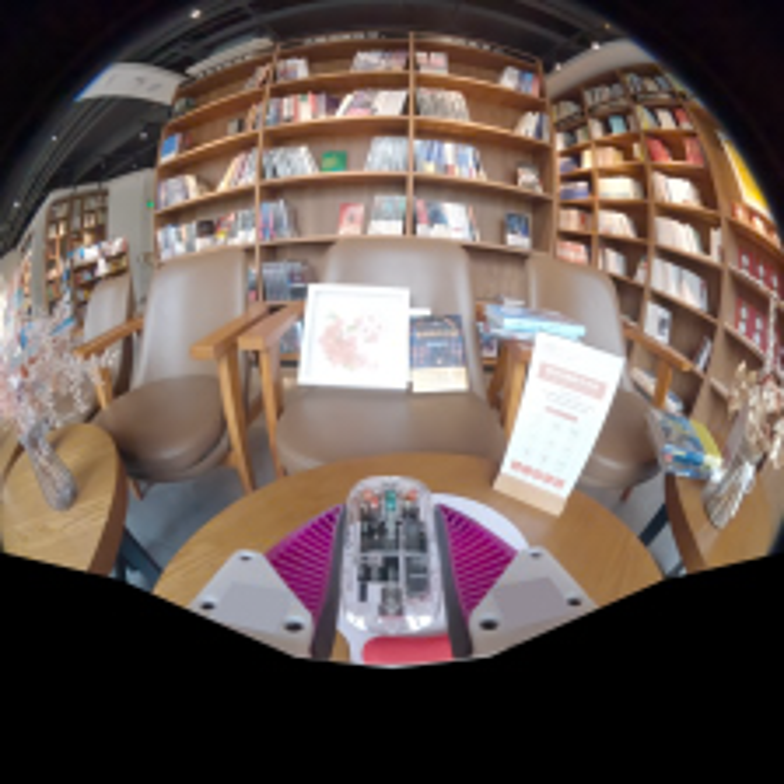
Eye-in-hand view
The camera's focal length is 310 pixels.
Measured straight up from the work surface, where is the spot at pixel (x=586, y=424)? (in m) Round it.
roughly 0.14m
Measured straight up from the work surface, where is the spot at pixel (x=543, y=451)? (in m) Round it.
roughly 0.08m
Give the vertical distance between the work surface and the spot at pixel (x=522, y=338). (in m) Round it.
roughly 0.12m
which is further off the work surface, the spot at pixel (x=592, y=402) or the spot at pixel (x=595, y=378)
the spot at pixel (x=595, y=378)
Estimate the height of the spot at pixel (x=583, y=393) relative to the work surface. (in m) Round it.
roughly 0.17m
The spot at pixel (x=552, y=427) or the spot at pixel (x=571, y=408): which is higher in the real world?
the spot at pixel (x=571, y=408)
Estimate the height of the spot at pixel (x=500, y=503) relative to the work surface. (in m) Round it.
roughly 0.00m
